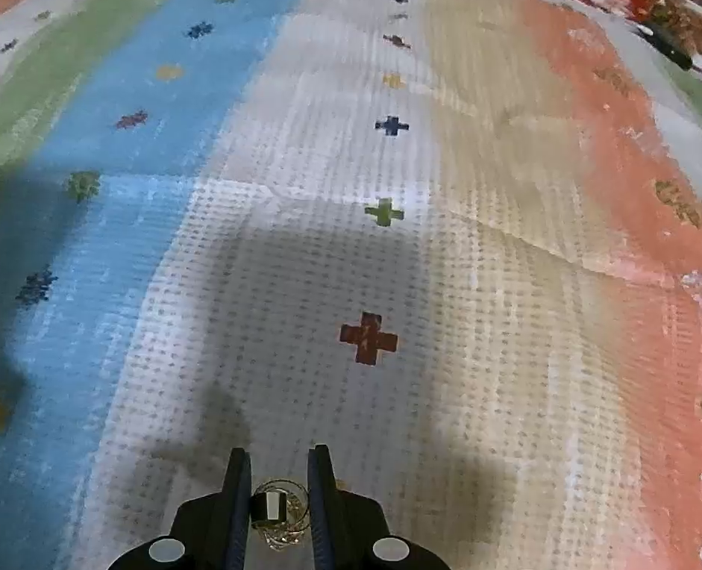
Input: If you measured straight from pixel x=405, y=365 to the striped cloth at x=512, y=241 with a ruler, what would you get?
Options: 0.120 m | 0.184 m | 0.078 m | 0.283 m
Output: 0.078 m
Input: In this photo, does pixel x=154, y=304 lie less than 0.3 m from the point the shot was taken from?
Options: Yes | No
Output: Yes
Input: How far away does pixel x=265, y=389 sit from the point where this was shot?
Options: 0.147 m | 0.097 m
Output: 0.147 m
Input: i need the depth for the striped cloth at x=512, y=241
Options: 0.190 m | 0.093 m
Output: 0.190 m
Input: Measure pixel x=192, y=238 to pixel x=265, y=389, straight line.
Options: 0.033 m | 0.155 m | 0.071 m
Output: 0.071 m
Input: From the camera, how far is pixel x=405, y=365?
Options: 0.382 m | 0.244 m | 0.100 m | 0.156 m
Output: 0.156 m
